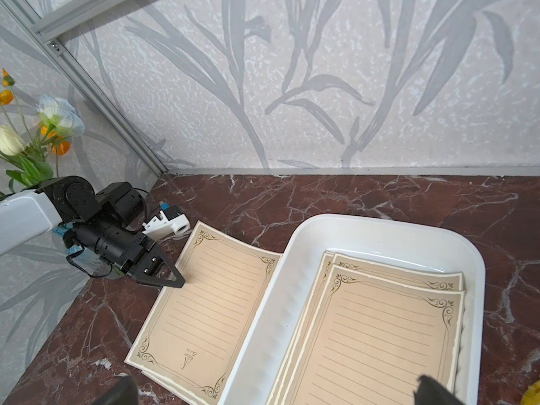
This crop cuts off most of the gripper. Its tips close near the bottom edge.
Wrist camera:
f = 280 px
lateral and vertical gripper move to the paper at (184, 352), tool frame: 0.16 m left / 0.30 m down
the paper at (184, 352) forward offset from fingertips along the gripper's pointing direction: 0.28 m
